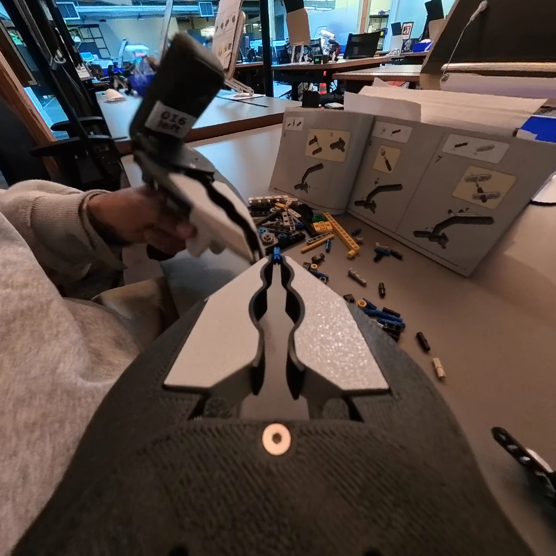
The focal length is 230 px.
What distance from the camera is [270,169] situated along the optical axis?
1.730ft

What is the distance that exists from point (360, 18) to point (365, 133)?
7080 mm

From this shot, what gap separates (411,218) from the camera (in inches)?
11.26

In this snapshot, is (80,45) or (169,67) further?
(80,45)

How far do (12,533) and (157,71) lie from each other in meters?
0.293

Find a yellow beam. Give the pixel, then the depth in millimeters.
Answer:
(341, 233), 316 millimeters

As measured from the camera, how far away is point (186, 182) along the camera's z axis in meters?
0.204

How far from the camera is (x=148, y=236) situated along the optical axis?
0.827 feet

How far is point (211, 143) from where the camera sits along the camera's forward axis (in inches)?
28.06

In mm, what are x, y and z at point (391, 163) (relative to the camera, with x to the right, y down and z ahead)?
(142, -143, 292)

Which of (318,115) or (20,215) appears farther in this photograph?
(318,115)

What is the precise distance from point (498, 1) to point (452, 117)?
28.4 cm

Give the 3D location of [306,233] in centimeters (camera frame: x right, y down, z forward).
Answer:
(4.1, -6.3, 33.5)

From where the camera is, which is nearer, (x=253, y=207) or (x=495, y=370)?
(x=495, y=370)

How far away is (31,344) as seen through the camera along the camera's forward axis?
14.8 cm

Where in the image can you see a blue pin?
(276, 258)

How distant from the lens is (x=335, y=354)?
73 millimetres

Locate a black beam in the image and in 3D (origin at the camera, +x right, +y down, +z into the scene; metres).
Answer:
(523, 457), at (0.139, 0.102, 0.132)

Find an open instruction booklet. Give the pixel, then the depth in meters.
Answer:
(391, 180), 0.296 meters

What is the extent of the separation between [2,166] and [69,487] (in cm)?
119.4

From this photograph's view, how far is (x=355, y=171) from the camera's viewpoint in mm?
328

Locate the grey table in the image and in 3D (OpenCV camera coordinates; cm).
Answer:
[466,331], at (16.8, 4.7, 20.8)
